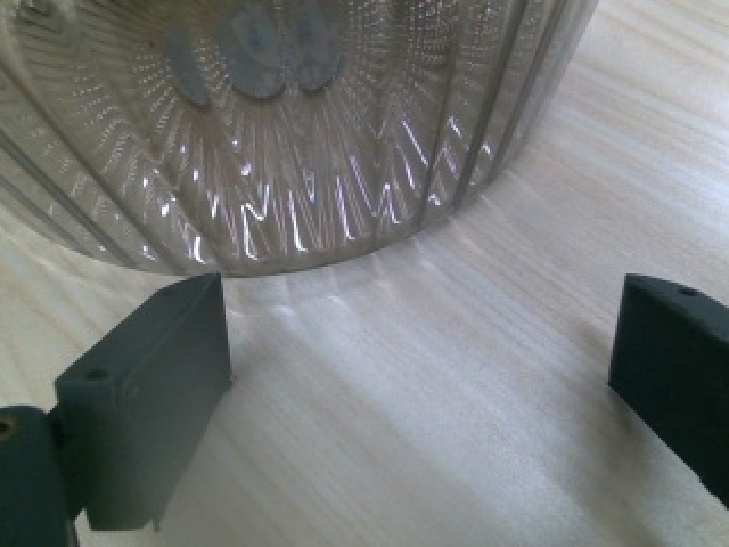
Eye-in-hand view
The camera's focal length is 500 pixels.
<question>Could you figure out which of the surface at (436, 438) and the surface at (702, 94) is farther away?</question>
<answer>The surface at (702, 94)</answer>
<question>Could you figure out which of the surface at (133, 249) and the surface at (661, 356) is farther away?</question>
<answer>The surface at (133, 249)</answer>
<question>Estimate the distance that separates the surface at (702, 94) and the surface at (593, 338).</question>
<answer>0.088 m</answer>
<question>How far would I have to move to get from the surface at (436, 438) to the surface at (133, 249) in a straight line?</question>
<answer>0.074 m</answer>
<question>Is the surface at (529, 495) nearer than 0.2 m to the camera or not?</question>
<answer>Yes</answer>
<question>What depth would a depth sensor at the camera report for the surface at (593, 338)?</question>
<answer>0.107 m</answer>
